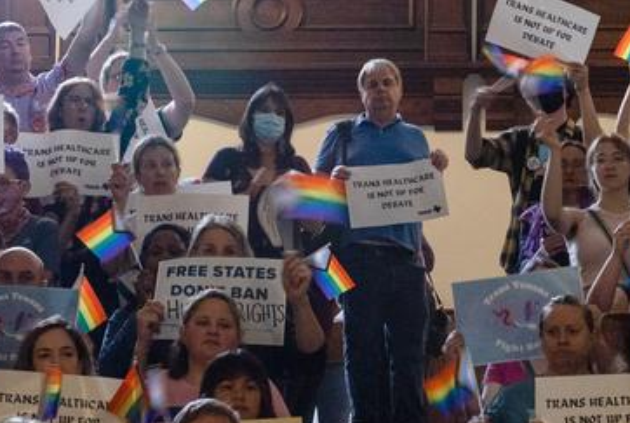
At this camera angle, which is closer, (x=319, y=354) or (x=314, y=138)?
(x=319, y=354)

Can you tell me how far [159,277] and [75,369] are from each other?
2.79ft

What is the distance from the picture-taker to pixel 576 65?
996 centimetres

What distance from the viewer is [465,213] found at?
1277 centimetres

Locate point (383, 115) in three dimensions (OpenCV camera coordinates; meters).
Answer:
(0.26, -0.36, 9.23)

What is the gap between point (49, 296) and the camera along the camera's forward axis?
26.0 ft

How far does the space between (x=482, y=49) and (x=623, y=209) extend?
425 centimetres

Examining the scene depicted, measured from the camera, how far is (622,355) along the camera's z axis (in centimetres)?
735

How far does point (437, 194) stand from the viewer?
8.89 meters

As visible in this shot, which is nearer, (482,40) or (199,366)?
(199,366)

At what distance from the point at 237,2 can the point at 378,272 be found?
461 centimetres

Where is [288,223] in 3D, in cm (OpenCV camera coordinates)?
(-10, 4, 898)

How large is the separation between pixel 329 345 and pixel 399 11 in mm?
4725

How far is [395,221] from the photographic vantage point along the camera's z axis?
8935 millimetres

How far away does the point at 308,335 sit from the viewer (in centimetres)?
819

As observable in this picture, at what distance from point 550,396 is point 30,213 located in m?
3.02

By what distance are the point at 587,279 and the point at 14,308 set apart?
204cm

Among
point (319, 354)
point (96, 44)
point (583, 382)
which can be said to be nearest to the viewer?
point (583, 382)

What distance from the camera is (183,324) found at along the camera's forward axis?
7.59 metres

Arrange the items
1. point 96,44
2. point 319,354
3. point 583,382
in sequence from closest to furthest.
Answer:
point 583,382, point 319,354, point 96,44

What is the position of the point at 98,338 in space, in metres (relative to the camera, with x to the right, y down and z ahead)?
(-0.78, 0.46, 8.88)

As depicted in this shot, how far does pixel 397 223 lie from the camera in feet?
29.6

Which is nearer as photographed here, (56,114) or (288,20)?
(56,114)
